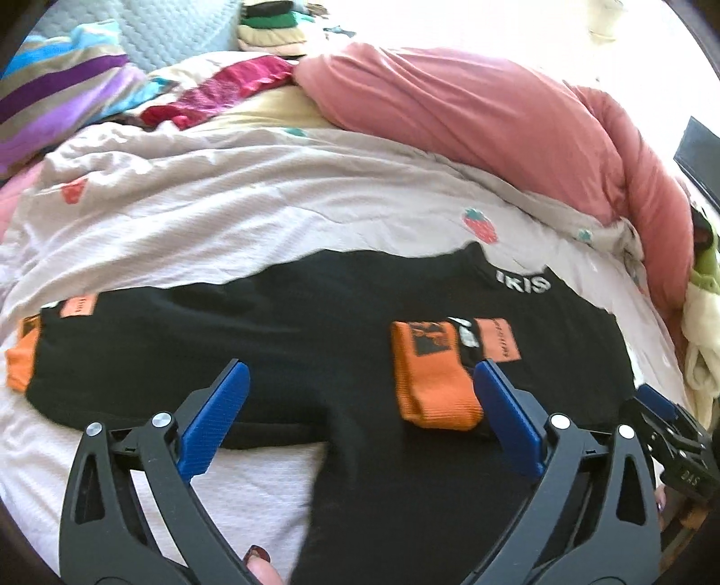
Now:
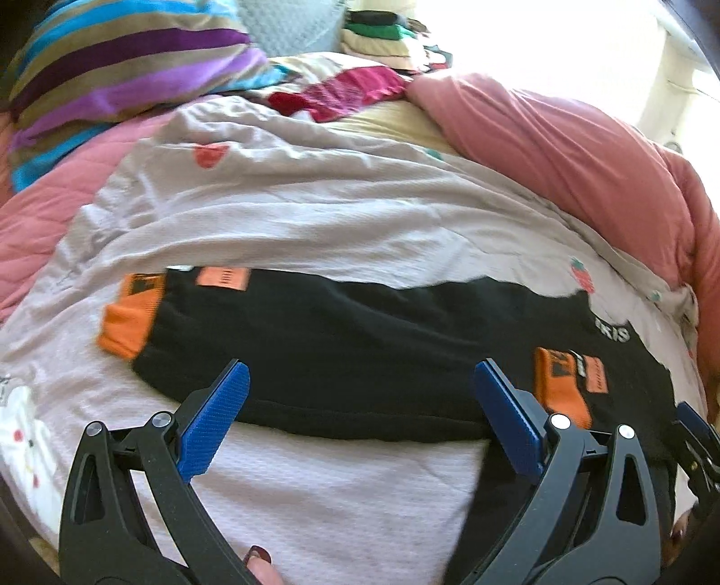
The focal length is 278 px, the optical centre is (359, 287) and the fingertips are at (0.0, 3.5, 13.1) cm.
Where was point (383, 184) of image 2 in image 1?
[226, 177]
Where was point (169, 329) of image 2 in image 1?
[45, 361]
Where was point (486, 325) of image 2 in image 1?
[313, 306]
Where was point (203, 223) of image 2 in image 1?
[65, 259]
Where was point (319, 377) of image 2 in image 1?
[138, 387]
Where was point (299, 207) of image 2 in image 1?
[142, 221]
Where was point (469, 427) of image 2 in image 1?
[292, 430]
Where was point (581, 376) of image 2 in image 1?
[468, 347]
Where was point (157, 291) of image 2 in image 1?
[37, 329]
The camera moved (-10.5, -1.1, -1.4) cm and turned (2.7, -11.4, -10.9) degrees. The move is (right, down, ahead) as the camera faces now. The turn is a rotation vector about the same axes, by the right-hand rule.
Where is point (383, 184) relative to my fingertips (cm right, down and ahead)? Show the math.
Same point in image 1: (226, 177)
Lens distortion: too large to triangulate
Depth by eye ≈ 33.5 cm
Right of the camera ≈ 3.0 cm
Down from the camera ≈ -13.1 cm
From the fingertips = (right, down, depth) − fingertips = (3.0, -13.1, 33.5) − (0.0, 3.5, 13.1) = (3.0, -16.6, 20.4) cm
If I closed now, would that point be between the fingertips? no
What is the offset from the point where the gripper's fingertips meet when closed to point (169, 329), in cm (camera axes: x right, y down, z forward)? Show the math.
Same point in image 1: (45, 361)
Lens distortion: too large to triangulate
Depth by eye ≈ 16.8 cm
Right of the camera ≈ -13.9 cm
Down from the camera ≈ 3.1 cm
From the fingertips = (right, down, depth) − fingertips = (-13.9, 3.1, 16.8) − (0.0, 3.5, 13.1) = (-13.9, -0.4, 3.7) cm
If I closed now, would that point be between the fingertips? no
